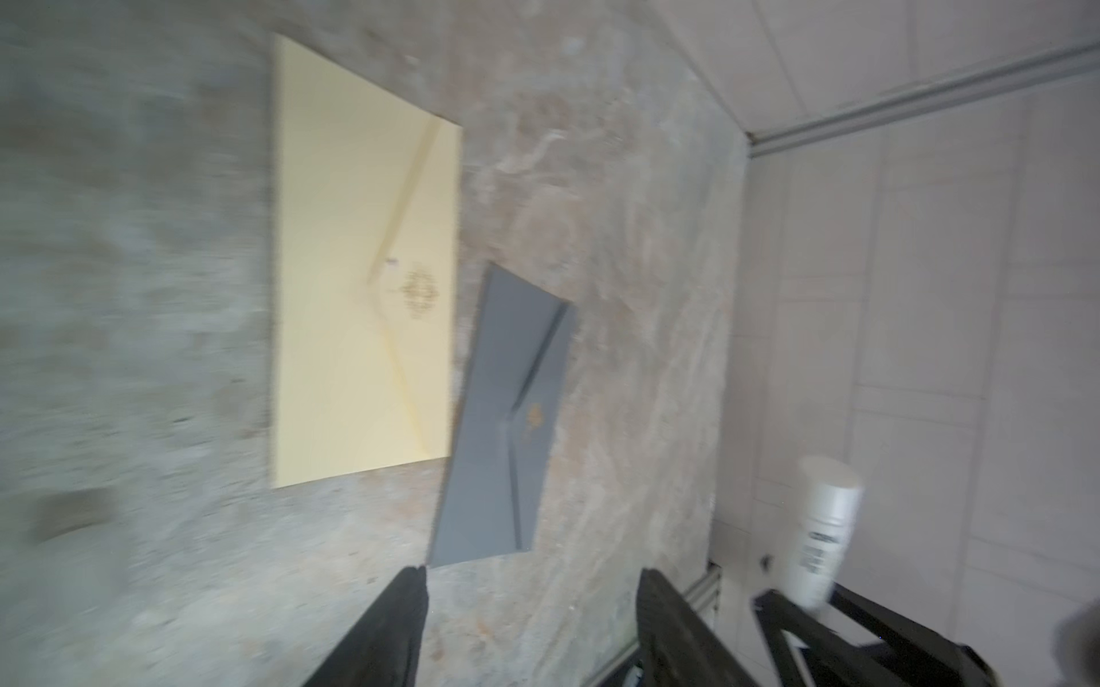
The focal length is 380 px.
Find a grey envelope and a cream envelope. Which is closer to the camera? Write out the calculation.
Grey envelope: at (525, 327), depth ≈ 33.1 cm
Cream envelope: at (364, 153), depth ≈ 22.9 cm
Depths: 22.9 < 33.1
Closer to the camera: cream envelope
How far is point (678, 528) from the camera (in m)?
0.591
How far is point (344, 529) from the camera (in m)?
0.242
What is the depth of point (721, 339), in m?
0.638
